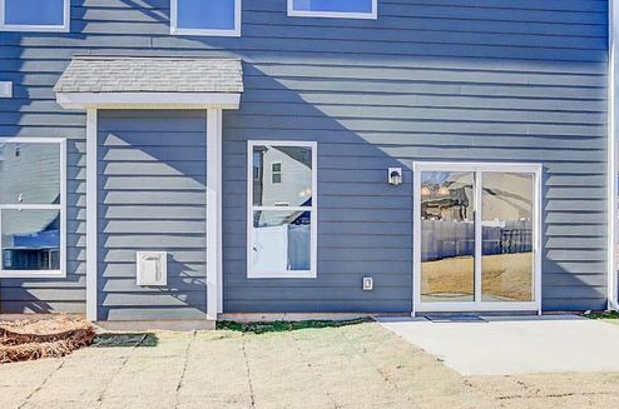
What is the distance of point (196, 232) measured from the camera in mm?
7233

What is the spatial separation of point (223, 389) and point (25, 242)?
13.5 feet

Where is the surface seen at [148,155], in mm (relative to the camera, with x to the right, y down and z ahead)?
(-2048, -621, 7152)

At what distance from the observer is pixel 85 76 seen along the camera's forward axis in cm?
705

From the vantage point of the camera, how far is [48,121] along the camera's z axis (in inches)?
291

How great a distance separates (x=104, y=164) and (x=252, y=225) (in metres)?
2.08

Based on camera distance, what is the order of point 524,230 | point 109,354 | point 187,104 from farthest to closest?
point 524,230
point 187,104
point 109,354

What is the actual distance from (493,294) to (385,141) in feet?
8.94

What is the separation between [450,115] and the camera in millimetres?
8301

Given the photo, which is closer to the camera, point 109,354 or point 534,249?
point 109,354

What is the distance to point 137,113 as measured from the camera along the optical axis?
7131mm

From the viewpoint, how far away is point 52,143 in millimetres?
7426

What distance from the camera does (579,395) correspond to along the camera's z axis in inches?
184

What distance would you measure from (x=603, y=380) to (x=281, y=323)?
12.3ft

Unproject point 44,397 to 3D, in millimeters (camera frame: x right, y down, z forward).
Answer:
(-2128, 1544, 4496)

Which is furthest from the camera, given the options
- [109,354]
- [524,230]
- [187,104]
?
[524,230]

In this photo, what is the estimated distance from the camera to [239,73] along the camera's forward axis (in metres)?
7.44

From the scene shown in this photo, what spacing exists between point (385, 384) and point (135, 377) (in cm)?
220

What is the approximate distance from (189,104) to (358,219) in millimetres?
2786

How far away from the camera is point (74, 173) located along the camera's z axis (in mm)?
7393

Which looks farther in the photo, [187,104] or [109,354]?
[187,104]

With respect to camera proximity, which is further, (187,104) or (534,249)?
(534,249)

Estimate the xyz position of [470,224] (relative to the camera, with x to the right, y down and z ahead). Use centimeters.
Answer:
(227, 28, 839)
